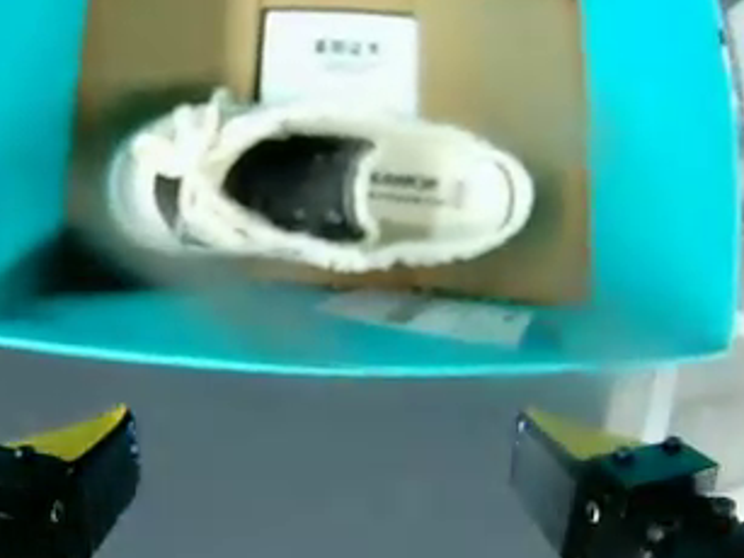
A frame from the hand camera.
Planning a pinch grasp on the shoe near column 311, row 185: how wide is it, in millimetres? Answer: approximately 85 mm
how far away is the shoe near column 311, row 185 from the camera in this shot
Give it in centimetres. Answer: approximately 28.2 cm
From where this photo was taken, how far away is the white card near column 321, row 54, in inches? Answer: approximately 13.6 in
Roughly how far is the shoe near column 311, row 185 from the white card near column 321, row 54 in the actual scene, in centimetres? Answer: approximately 11.9 cm
